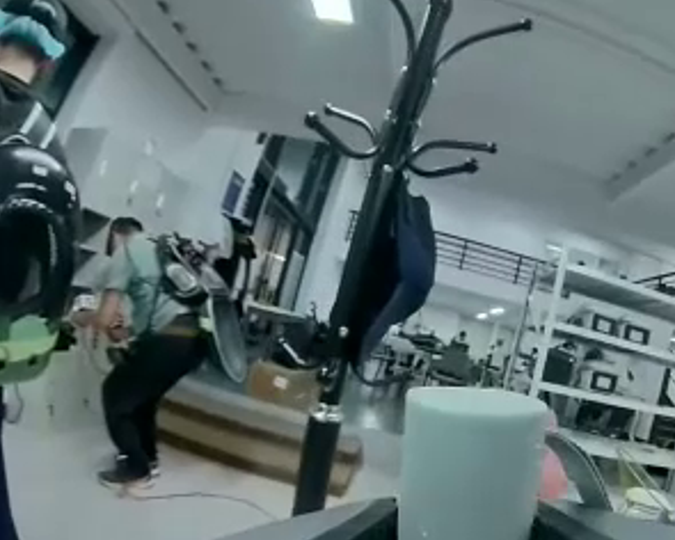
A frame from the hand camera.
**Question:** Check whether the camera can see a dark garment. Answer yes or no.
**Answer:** yes

